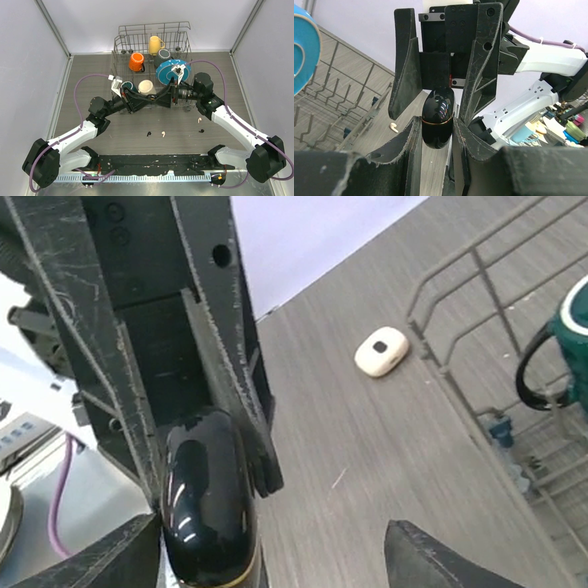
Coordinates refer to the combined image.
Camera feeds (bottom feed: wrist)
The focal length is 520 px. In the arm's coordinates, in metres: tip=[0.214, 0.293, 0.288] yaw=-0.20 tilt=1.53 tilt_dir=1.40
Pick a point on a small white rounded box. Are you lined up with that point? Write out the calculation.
Small white rounded box: at (381, 351)
Spot straight below the gripper: (270, 529)
Offset right in the picture ≈ -0.032 m, ignoring height (the point only appears right of the landing spot because of the viewpoint)
Offset up in the picture ≈ 0.330 m
Picture right, in the arm's axes = (cos(yaw), sin(yaw)) = (cos(-0.20), sin(-0.20)) = (0.980, -0.199)
Picture up, in the arm's axes = (-sin(yaw), cos(yaw)) = (0.199, 0.980)
Move = offset right × picture right + offset up × picture up = -0.032 × (0.980, -0.199) + 0.330 × (0.199, 0.980) = (0.034, 0.330) m
Target = tip + move = (0.214, 0.293) + (0.034, 0.330) = (0.248, 0.623) m
Length of the move = √(0.034² + 0.330²) = 0.332 m
Lined up (within 0.02 m)? 0.332 ≥ 0.02, so no
